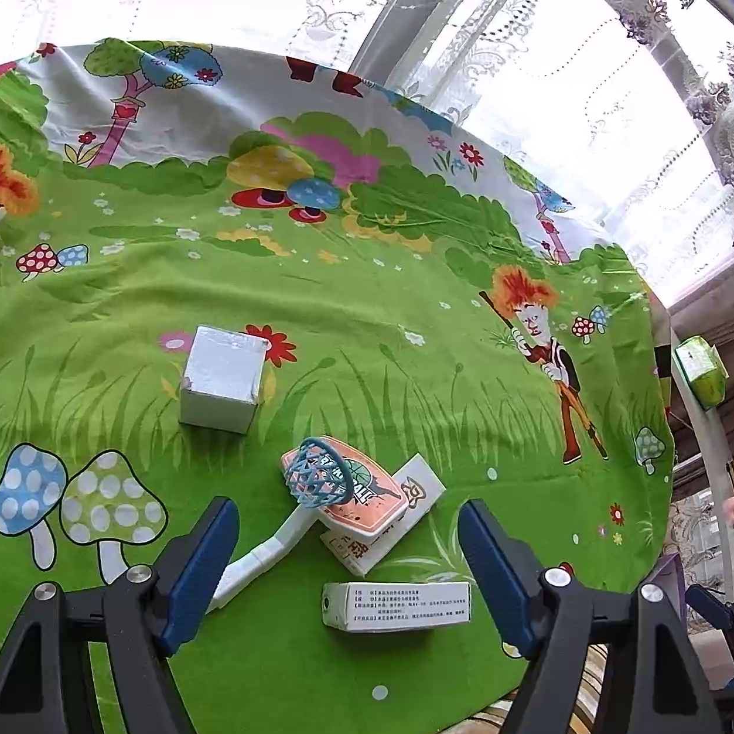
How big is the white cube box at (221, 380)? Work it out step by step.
Actual span ≈ 5.3 cm
Opposite edges: (213, 429), (230, 331)
Span in pixels = √((230 - 213)² + (429 - 331)²) = 99 px
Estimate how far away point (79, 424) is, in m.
0.155
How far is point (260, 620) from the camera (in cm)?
15.4
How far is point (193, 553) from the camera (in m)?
0.076
